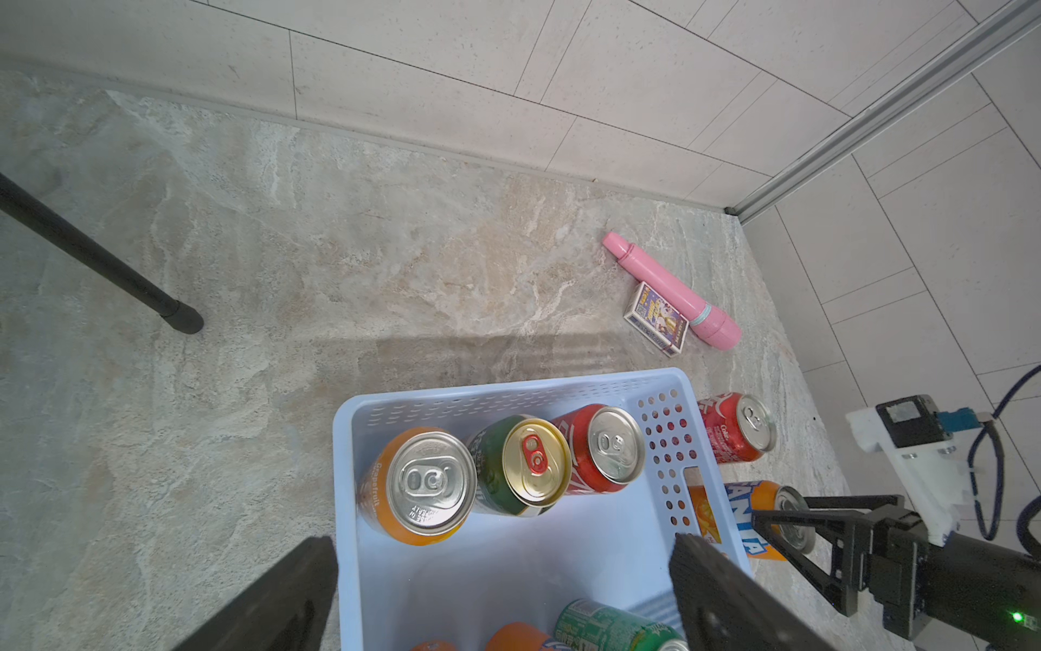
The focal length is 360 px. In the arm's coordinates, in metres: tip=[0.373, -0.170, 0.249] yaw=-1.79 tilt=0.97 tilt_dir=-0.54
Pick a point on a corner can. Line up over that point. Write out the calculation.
Corner can: pixel (419, 484)
Going straight down, the gripper lands at: (410, 535)
Offset right in the picture ≈ 0.002 m
Offset up in the picture ≈ 0.024 m
Picture right, in the arm's axes = (cos(yaw), sin(yaw)) = (cos(-1.79), sin(-1.79)) = (-0.217, -0.976)
Picture up, in the arm's axes = (-sin(yaw), cos(yaw)) = (0.976, -0.217)
Move = offset right × picture right + offset up × picture up = 0.002 × (-0.217, -0.976) + 0.024 × (0.976, -0.217) = (0.023, -0.007) m
Target = tip + move = (0.373, -0.170) + (0.023, -0.007) = (0.396, -0.177) m
Length of the move = √(0.023² + (-0.007)²) = 0.024 m
Lined up before moving (within 0.02 m)? 0.024 ≥ 0.02, so no
